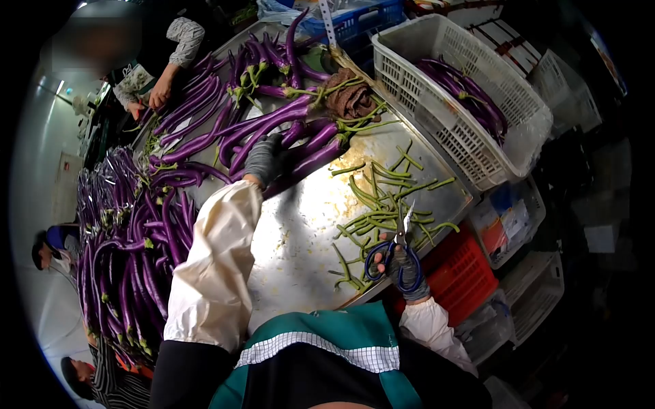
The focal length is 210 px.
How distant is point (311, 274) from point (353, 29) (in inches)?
31.54

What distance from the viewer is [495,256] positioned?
859 mm

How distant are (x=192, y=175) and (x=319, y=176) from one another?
38.4 cm

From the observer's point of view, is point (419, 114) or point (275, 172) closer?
point (275, 172)

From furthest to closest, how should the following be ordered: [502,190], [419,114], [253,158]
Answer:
[502,190]
[419,114]
[253,158]

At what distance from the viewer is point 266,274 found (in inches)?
19.06

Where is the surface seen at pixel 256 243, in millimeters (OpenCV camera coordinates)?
(-179, 95, 507)

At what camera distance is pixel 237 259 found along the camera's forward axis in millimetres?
287

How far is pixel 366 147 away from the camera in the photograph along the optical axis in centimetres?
48.6

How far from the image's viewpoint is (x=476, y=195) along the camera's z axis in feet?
2.92

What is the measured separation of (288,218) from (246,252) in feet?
0.64

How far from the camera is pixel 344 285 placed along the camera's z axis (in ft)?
1.47

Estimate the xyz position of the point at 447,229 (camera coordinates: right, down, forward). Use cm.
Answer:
(27.2, 5.4, 41.7)

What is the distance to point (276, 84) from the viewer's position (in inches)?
20.93

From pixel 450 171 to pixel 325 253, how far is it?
14.11 inches

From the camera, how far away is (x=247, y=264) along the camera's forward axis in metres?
0.32

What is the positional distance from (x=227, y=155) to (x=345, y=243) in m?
0.40

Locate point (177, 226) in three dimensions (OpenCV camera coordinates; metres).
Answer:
(-0.429, 0.059, 0.484)

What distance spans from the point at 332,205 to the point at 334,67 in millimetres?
391

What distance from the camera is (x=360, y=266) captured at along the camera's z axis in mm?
453

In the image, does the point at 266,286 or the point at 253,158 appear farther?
the point at 266,286

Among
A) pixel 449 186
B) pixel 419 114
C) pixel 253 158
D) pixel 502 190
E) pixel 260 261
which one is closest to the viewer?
pixel 253 158

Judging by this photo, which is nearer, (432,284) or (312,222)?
(312,222)
